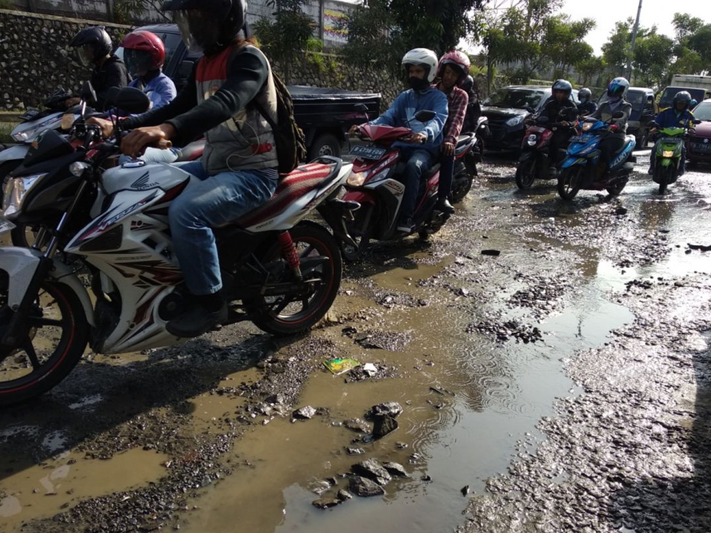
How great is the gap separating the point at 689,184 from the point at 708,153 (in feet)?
9.07

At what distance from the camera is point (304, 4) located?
13.0m

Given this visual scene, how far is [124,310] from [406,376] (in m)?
1.69

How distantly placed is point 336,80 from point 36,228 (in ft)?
54.1

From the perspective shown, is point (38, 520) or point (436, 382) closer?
point (38, 520)

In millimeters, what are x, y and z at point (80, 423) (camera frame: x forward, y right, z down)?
(2808, -1395, 796)

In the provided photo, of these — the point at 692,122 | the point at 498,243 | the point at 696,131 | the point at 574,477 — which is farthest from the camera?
the point at 696,131

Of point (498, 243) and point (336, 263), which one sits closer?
point (336, 263)

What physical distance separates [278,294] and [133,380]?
3.32ft

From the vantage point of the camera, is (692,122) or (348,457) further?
(692,122)

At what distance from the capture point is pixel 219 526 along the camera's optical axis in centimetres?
222

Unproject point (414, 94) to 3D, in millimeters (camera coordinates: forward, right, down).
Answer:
(5918, 627, -1832)

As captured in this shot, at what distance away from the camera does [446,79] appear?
622 cm

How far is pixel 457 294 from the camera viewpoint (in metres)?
4.88

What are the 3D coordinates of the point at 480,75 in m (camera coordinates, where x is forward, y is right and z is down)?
(26.27, 5.91, -9.05)

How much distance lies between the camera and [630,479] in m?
2.60

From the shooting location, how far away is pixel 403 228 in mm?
5688

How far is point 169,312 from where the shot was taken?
302cm

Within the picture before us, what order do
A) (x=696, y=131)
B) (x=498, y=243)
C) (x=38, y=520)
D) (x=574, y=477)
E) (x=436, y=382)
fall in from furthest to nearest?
(x=696, y=131)
(x=498, y=243)
(x=436, y=382)
(x=574, y=477)
(x=38, y=520)

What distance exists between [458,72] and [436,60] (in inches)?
27.9

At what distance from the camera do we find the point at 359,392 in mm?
3258

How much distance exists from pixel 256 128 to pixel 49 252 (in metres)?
1.22

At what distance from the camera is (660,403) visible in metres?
3.26
